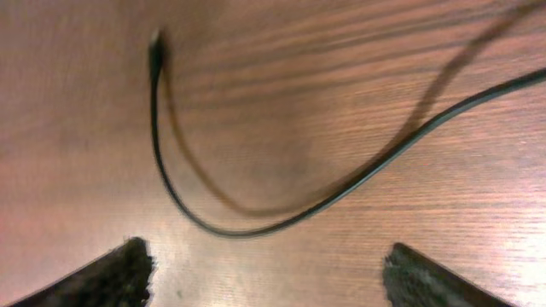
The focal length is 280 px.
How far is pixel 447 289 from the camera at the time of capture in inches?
2.49

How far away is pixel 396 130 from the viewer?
0.471 feet

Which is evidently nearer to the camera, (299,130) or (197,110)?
(299,130)

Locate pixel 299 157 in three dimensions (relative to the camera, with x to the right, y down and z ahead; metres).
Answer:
(0.017, 0.003, 0.165)

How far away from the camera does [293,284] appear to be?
0.581ft

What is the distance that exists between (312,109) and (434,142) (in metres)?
0.065

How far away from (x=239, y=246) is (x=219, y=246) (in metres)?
0.016

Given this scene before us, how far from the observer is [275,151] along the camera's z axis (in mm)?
170

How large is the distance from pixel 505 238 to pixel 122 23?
270 millimetres

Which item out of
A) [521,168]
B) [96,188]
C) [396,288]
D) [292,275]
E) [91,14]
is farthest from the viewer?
[96,188]

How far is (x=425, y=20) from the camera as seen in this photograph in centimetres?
13.2

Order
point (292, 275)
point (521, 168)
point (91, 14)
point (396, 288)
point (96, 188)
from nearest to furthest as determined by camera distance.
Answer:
1. point (396, 288)
2. point (521, 168)
3. point (292, 275)
4. point (91, 14)
5. point (96, 188)

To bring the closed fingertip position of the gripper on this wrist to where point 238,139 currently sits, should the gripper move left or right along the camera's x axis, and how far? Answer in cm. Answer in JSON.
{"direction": "left", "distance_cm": 2.0}

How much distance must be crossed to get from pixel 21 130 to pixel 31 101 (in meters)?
0.034

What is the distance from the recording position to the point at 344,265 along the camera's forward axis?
0.537 feet

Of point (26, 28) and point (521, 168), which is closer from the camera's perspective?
point (521, 168)

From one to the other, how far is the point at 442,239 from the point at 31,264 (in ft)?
1.229

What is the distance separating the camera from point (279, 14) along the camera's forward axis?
15.8 centimetres

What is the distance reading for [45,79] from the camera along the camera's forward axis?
0.792 ft

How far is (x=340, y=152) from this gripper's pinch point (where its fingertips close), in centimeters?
8.0

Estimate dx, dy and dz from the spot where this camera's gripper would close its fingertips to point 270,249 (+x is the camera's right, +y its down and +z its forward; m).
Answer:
(0.000, 0.028, 0.085)

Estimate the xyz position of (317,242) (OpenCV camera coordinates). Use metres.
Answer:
(0.029, 0.055, 0.168)

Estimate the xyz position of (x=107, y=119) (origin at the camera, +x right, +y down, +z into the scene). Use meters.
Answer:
(-0.130, -0.026, 0.219)

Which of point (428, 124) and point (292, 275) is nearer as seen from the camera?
point (428, 124)

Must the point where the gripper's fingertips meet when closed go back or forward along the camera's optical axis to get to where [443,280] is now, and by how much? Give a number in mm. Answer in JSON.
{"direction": "back", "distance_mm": 29}

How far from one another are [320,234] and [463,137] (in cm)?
9.1

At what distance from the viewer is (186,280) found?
21.0 centimetres
